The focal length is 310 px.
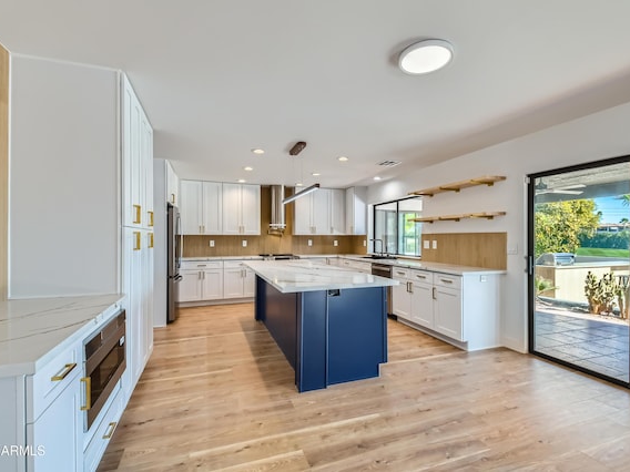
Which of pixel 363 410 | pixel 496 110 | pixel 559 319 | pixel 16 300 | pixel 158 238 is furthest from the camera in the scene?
pixel 158 238

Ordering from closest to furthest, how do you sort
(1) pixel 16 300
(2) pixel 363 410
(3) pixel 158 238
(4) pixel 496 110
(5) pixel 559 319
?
(1) pixel 16 300
(2) pixel 363 410
(4) pixel 496 110
(5) pixel 559 319
(3) pixel 158 238

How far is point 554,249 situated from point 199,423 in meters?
3.67

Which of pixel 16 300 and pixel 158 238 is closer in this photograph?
pixel 16 300

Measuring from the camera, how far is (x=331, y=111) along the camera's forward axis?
283 cm

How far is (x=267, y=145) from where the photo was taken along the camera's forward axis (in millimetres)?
3881

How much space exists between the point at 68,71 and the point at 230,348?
2909mm

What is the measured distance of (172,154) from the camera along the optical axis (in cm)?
431

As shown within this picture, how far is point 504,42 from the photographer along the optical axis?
1806 mm

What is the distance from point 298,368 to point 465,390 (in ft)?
4.64

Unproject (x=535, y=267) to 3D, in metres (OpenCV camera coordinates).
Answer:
(2.43, 0.35, 3.38)

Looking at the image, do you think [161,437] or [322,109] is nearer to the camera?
[161,437]

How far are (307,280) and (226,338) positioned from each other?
72.6 inches

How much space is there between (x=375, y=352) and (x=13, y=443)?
7.97ft

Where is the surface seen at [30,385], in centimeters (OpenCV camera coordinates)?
(-94, 49, 105)

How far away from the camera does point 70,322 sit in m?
1.48

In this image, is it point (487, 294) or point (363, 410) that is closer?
point (363, 410)

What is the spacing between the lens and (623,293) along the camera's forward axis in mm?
2656

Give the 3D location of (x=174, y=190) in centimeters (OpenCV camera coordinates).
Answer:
(-228, -75, 513)

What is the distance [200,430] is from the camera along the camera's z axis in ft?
6.86

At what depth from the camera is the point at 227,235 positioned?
665 cm

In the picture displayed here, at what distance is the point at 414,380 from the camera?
9.16 feet

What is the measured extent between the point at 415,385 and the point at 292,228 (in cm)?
470
